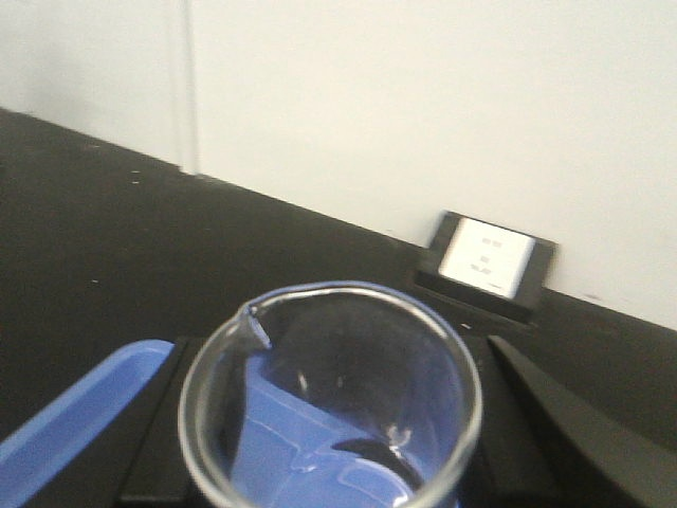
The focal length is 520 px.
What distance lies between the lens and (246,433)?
0.110 meters

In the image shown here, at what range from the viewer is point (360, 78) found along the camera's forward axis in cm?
66.3

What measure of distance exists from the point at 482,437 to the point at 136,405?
6.0 cm

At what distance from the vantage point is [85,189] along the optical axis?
31.11 inches

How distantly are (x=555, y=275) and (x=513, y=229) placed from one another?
0.261ft

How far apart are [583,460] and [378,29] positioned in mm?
617

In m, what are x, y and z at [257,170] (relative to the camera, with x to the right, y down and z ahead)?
(-0.124, -0.101, 0.810)

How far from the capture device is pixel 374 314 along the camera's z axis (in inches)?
4.56

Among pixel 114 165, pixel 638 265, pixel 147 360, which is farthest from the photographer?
pixel 114 165

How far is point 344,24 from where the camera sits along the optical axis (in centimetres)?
64.2

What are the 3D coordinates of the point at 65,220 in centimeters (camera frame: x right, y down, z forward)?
(-37.0, -2.1, 71.5)

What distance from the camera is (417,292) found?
64.2 cm

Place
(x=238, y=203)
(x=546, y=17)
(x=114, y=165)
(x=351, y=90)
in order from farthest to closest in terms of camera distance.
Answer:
(x=114, y=165), (x=238, y=203), (x=351, y=90), (x=546, y=17)

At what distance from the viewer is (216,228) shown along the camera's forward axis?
0.727m

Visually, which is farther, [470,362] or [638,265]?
[638,265]

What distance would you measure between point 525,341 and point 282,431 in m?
0.521

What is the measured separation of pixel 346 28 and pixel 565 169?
1.012 ft

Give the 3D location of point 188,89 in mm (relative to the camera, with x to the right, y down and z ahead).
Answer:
(-225, -222, 795)

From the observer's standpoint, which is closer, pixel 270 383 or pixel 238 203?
pixel 270 383

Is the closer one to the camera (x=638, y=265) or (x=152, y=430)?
(x=152, y=430)

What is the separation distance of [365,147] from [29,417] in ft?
1.569

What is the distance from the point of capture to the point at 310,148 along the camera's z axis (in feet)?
2.443

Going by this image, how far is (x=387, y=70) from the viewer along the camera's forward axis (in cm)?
64.1
